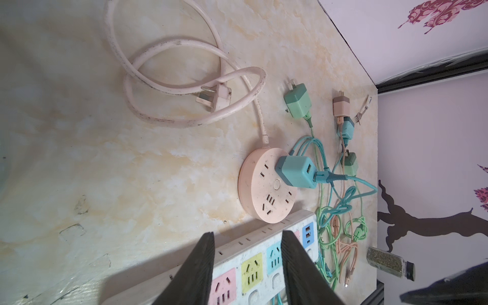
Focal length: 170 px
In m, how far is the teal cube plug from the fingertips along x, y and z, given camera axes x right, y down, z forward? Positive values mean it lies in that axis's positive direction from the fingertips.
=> (0.064, -0.019, 0.124)
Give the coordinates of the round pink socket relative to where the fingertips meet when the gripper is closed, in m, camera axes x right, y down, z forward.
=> (0.024, 0.007, 0.136)
